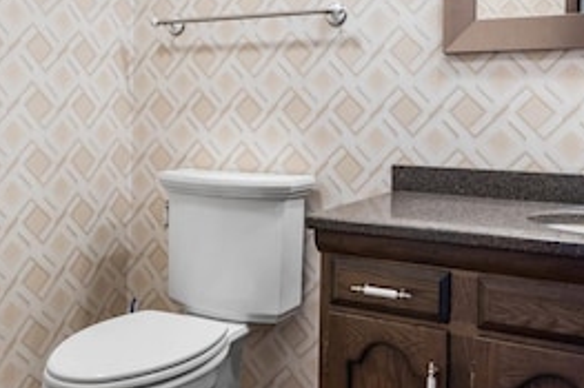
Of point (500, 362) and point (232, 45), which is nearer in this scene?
point (500, 362)

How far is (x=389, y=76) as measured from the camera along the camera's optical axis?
195 centimetres

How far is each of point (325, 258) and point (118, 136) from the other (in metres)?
1.24

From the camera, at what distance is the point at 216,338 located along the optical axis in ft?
5.98

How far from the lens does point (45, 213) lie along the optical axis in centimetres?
220

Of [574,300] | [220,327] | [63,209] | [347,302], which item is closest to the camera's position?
[574,300]

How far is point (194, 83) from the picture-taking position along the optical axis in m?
2.34

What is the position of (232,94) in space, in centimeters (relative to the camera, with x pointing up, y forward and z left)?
(36, 225, 21)

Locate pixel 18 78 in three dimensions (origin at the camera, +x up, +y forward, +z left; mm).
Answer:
(376, 2055, 869)

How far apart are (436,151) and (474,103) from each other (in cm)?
18

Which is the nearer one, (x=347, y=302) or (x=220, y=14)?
(x=347, y=302)

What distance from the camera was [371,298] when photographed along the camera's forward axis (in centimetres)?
146

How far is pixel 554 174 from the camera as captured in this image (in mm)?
1728

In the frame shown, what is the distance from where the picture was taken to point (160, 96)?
2.42m

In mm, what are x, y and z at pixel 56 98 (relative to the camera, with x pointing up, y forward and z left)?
(333, 2195, 798)

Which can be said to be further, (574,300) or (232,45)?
(232,45)

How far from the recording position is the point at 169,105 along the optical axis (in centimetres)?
240

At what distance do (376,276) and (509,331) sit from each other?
0.98ft

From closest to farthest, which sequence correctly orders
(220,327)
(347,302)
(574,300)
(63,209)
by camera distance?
(574,300) < (347,302) < (220,327) < (63,209)

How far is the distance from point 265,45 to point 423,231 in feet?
3.50

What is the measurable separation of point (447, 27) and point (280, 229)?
2.57ft

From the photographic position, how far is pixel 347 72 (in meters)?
2.02

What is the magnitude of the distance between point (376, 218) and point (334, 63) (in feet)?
2.51
